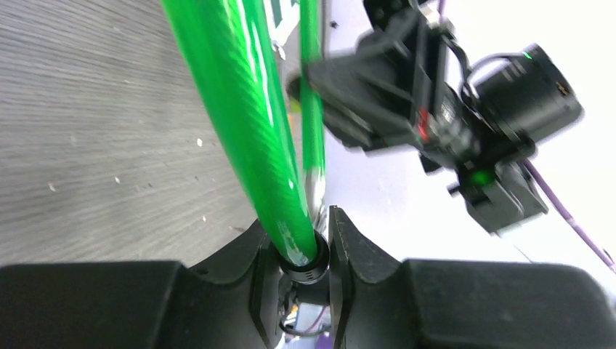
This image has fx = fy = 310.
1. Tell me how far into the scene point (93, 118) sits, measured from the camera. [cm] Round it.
approx. 15cm
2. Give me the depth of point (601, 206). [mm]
approx. 681mm
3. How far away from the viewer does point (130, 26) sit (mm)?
approx. 169mm
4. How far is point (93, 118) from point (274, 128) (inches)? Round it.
approx. 5in
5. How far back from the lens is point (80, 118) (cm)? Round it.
approx. 14cm
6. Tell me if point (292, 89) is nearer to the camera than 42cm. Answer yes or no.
yes
